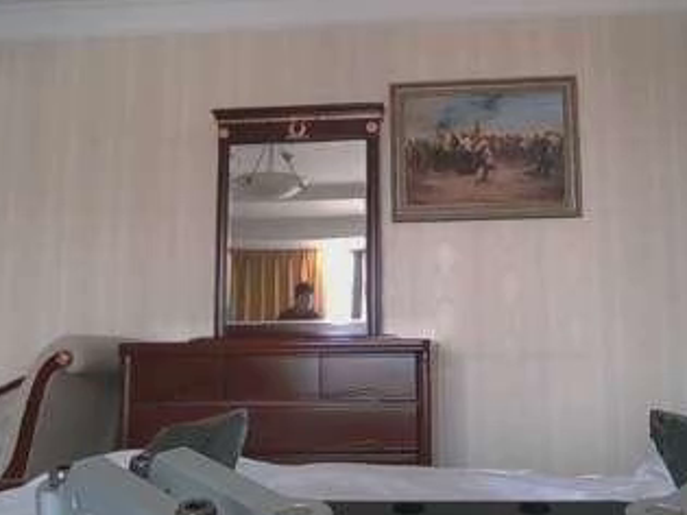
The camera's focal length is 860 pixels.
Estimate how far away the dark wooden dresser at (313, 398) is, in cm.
308.2
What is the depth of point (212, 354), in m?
3.040
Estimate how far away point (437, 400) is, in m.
3.396
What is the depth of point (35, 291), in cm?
359.5
